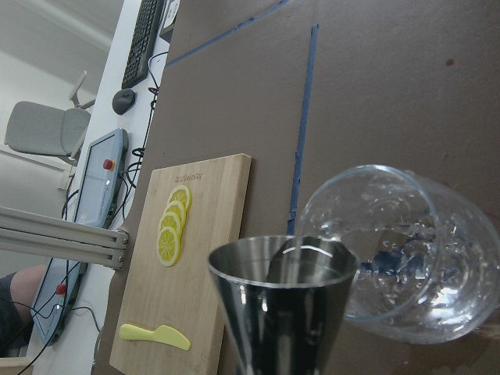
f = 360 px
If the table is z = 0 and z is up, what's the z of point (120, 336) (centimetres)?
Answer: roughly 1.8 centimetres
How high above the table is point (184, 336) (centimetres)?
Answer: roughly 1.6 centimetres
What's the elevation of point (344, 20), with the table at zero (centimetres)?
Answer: roughly 0.0 centimetres
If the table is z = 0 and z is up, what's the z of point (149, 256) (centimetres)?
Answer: roughly 1.5 centimetres
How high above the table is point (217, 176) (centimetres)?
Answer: roughly 1.5 centimetres
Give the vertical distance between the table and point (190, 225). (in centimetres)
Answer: roughly 1.6 centimetres
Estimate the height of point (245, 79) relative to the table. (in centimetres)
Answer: roughly 0.0 centimetres
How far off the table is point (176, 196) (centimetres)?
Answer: roughly 1.9 centimetres
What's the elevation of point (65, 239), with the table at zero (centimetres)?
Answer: roughly 11.2 centimetres
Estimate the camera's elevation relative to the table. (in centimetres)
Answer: roughly 32.8 centimetres
